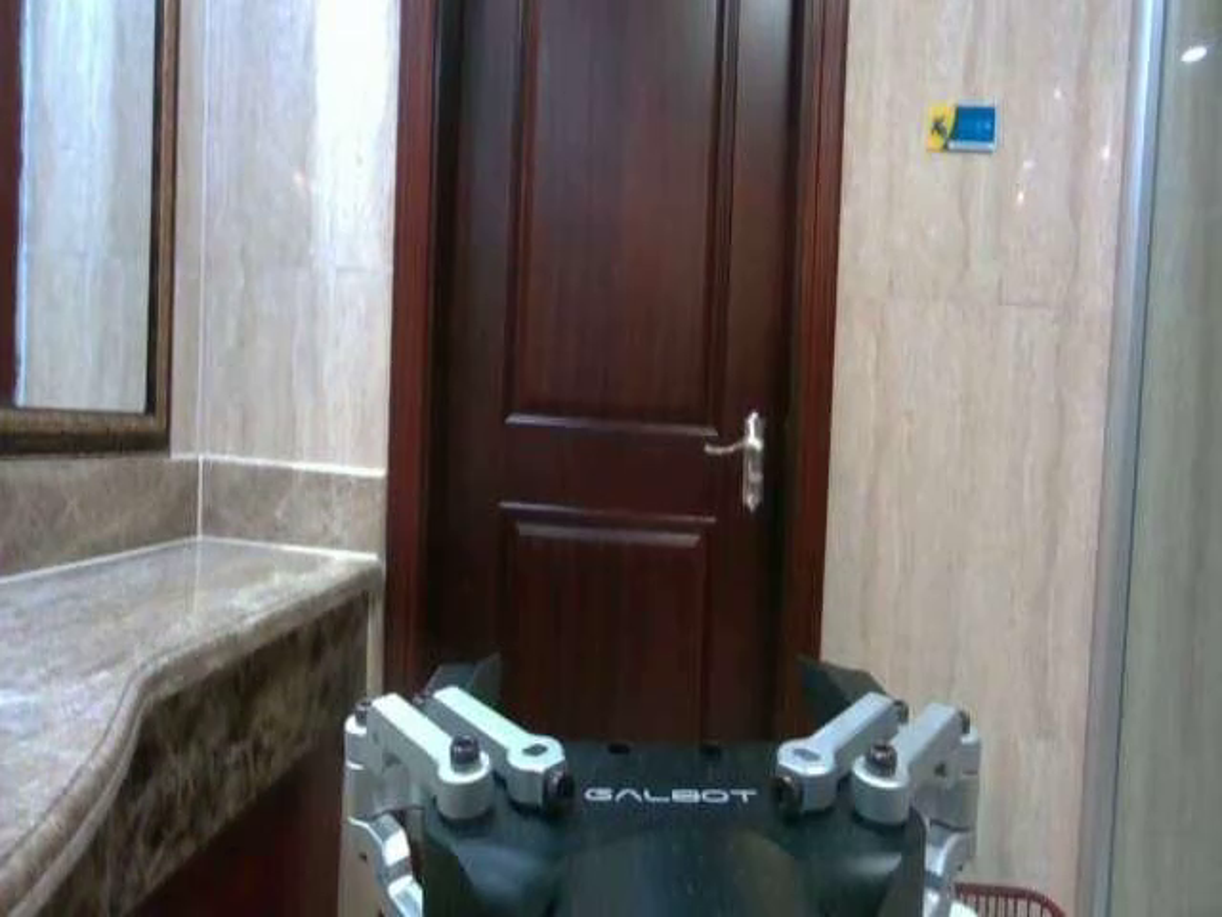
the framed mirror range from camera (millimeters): 1202
